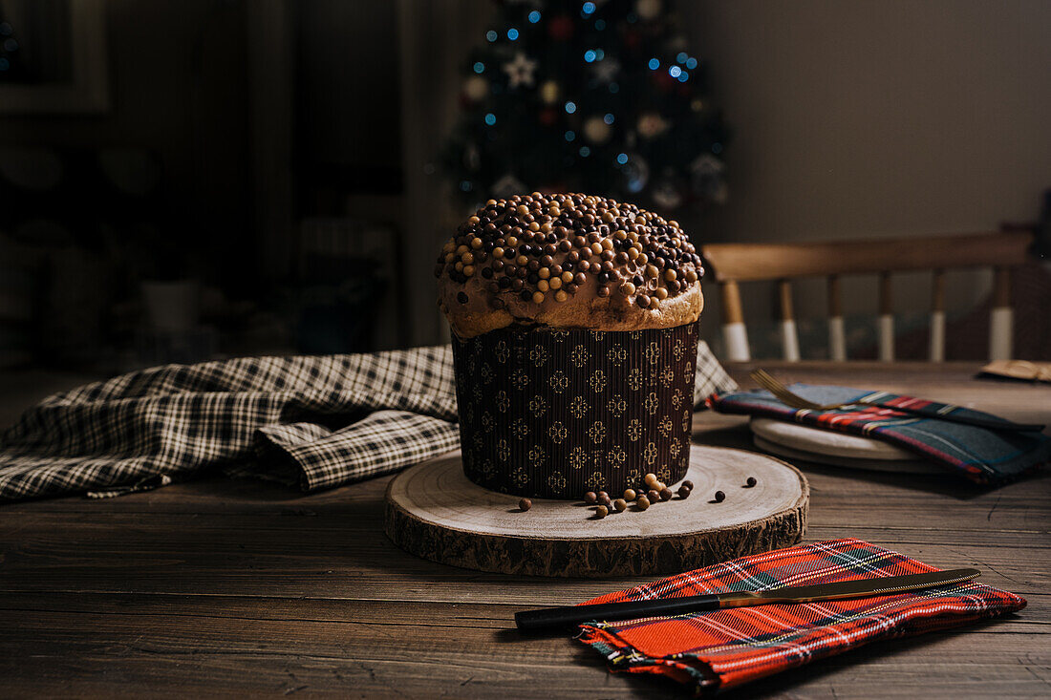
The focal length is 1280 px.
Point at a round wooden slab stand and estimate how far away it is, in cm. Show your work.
Location: (590, 540)
Endpoints: (386, 526), (805, 514)
Size in pixels = sqrt((805 - 386)^2 + (526 - 514)^2) = 419 px
Real size: about 22.5 cm
Distance = focal length * real size / size in pixels = 1280 * 22.5 / 419 = 68.7 cm
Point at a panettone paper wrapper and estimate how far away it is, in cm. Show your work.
Location: (575, 409)
Endpoints: (460, 415), (693, 398)
Size in pixels = sqrt((693 - 460)^2 + (415 - 398)^2) = 234 px
Real size: about 13.4 cm
Distance = focal length * real size / size in pixels = 1280 * 13.4 / 234 = 73.3 cm
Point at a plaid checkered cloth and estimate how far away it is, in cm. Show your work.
Location: (783, 625)
Endpoints: (581, 640), (1022, 599)
Size in pixels = sqrt((1022 - 581)^2 + (640 - 599)^2) = 443 px
Real size: about 20.3 cm
Distance = focal length * real size / size in pixels = 1280 * 20.3 / 443 = 58.7 cm
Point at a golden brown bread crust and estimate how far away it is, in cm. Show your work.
Location: (564, 268)
Endpoints: (438, 266), (702, 268)
Size in pixels = sqrt((702 - 438)^2 + (268 - 266)^2) = 264 px
Real size: about 15.1 cm
Distance = focal length * real size / size in pixels = 1280 * 15.1 / 264 = 73.2 cm
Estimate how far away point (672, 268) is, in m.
0.744
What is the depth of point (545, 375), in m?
0.722
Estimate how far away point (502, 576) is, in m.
0.663
